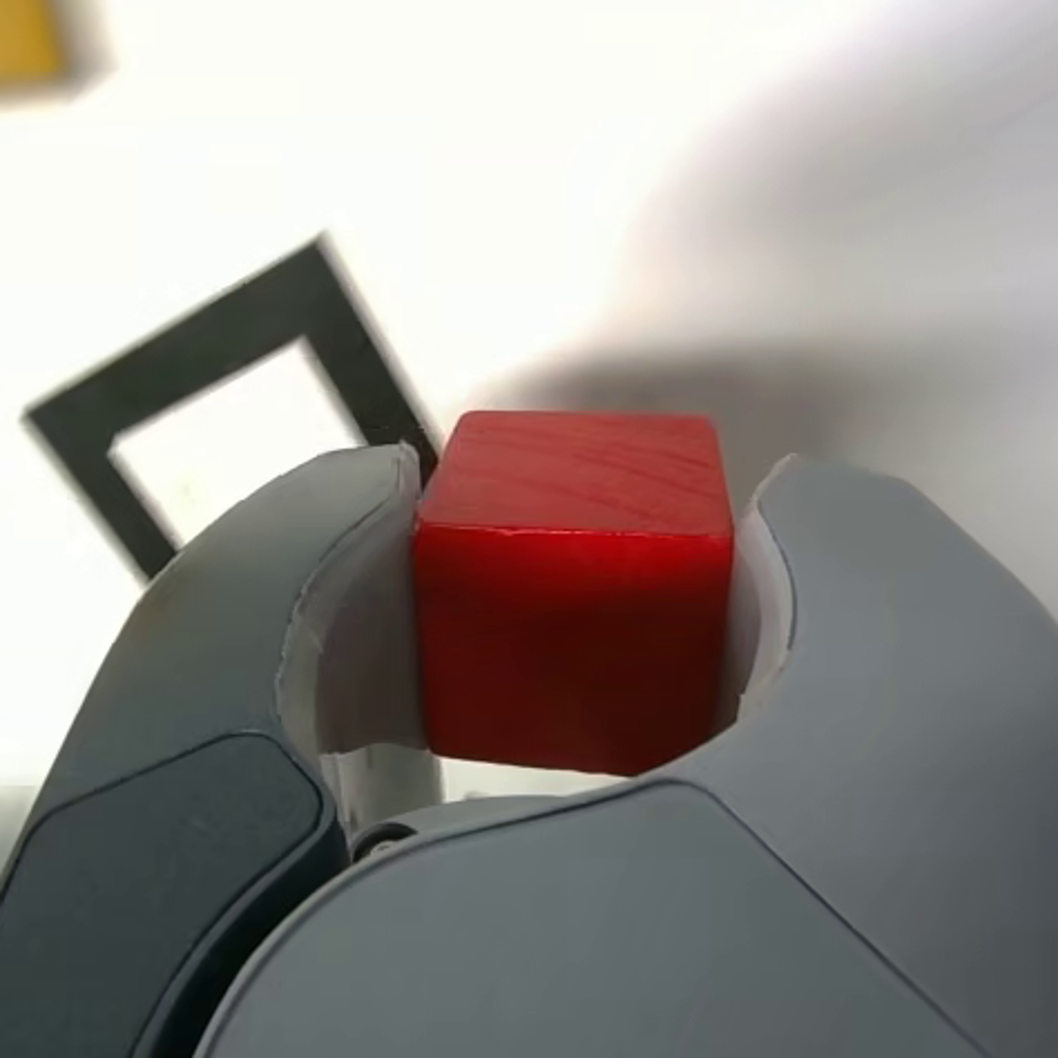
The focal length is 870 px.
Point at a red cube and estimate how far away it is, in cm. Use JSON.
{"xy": [576, 588], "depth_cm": 11.0}
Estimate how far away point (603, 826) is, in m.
0.061
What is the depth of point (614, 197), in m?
0.180
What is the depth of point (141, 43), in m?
0.180
